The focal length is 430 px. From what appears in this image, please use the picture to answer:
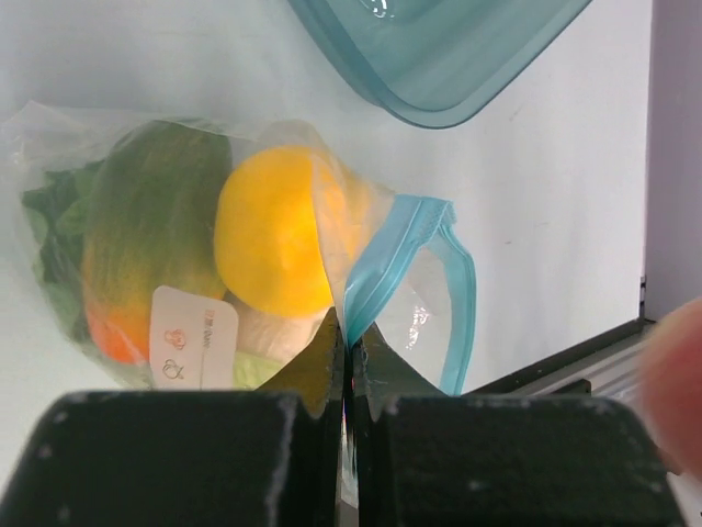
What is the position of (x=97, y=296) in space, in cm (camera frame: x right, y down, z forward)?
(-15.5, 2.3, 25.9)

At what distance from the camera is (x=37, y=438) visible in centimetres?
3.3

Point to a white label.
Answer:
(193, 340)

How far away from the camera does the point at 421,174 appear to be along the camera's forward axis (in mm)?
416

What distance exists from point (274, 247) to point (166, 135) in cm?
15.7

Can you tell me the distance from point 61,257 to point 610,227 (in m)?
0.61

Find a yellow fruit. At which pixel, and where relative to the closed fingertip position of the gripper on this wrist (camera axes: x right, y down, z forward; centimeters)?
[269, 231], offset (-3.7, -3.1, 5.2)

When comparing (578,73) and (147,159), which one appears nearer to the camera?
(147,159)

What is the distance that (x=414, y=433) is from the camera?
0.03 meters

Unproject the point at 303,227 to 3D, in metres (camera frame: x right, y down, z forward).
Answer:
(-0.024, -0.015, 0.203)

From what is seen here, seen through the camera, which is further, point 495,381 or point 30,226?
point 495,381

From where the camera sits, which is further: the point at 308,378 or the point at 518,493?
the point at 308,378

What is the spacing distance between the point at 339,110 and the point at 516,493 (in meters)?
0.37

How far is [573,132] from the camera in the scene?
0.51m

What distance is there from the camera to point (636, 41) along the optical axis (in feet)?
1.78

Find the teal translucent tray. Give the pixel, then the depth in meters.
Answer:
[439,55], 0.406 meters

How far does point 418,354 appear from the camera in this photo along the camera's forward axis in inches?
17.46

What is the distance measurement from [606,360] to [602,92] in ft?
1.19

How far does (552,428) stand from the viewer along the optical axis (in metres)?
0.03

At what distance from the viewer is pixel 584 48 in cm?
49.9
